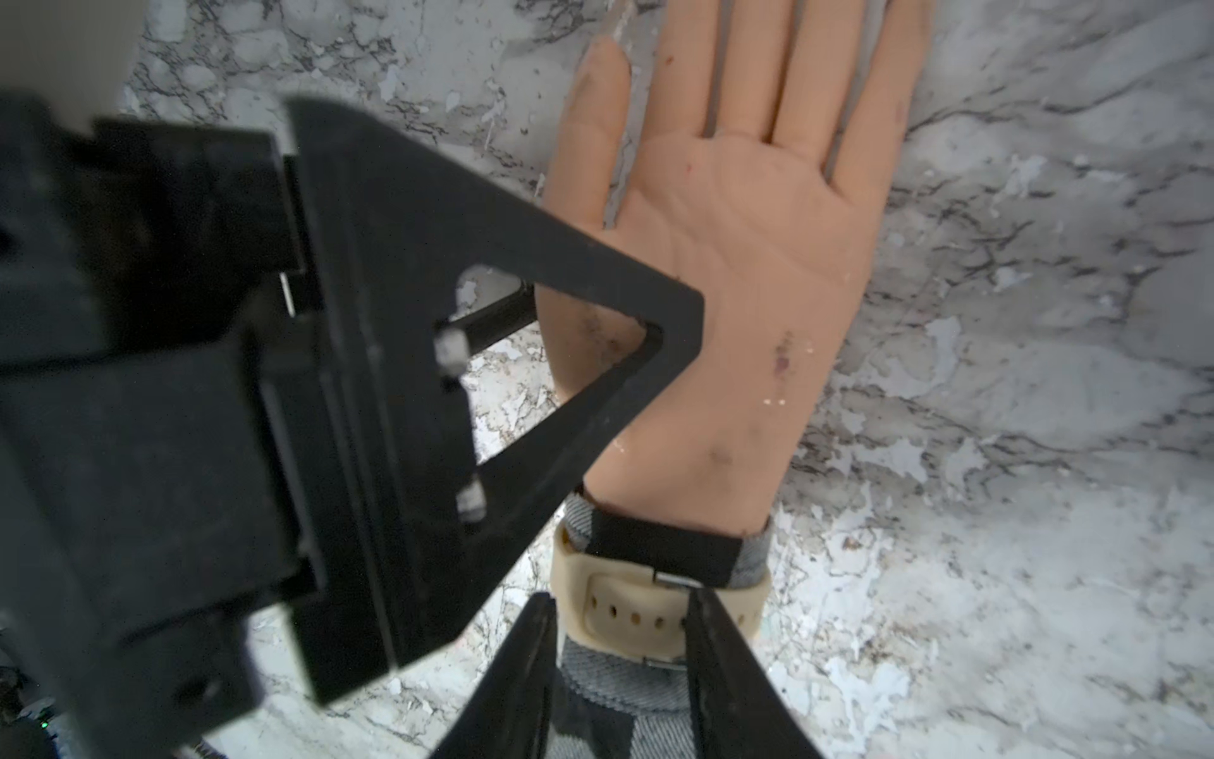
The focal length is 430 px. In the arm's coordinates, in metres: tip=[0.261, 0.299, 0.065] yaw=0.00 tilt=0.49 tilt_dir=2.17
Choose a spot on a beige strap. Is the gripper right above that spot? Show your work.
Beige strap: at (630, 615)
Where the gripper would land: (659, 517)
Gap right in the picture ≈ 0.003 m
Gap up in the picture ≈ -0.002 m
Picture right, in the arm's axes = (cos(yaw), sin(yaw)) = (cos(0.00), sin(0.00)) = (1.000, 0.000)
Picture up, in the arm's axes = (-sin(yaw), cos(yaw)) = (0.000, 1.000)
Move = gap right × picture right + gap up × picture up = 0.003 × (1.000, 0.000) + (-0.002) × (0.000, 1.000) = (0.003, -0.002) m
Goal = tip + move = (0.261, 0.299) + (0.003, -0.002) = (0.264, 0.297) m
Distance to move = √(0.003² + (-0.002)²) = 0.004 m
Lined up (within 0.02 m)? 0.004 < 0.02, so yes
